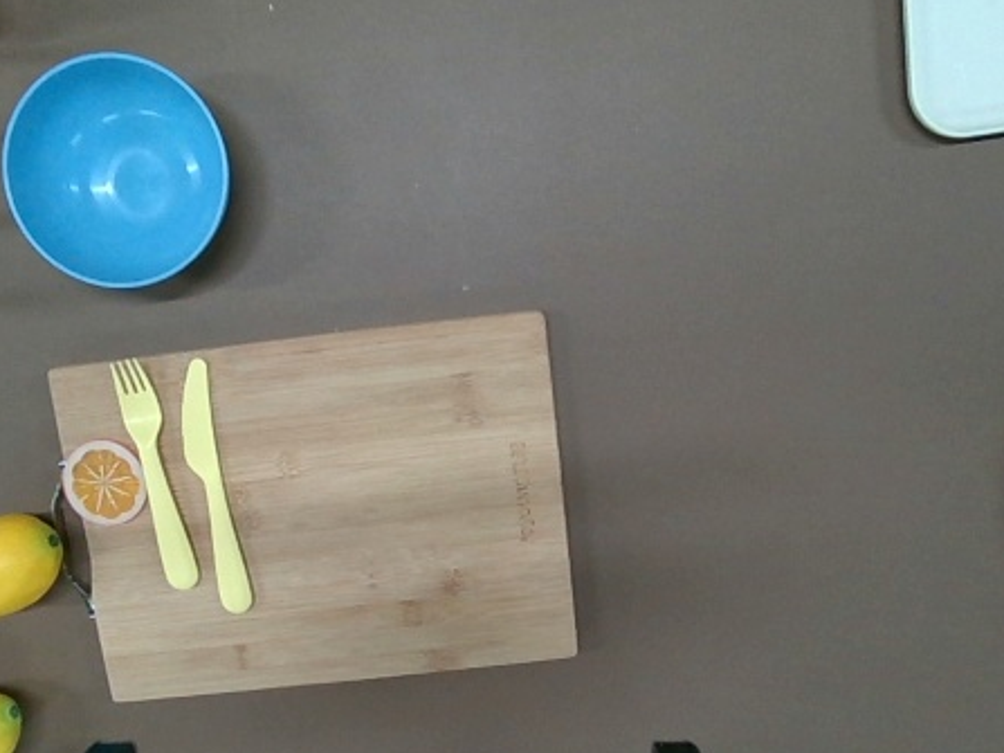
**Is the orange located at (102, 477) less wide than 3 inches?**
Yes

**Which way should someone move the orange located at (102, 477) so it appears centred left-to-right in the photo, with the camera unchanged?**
right

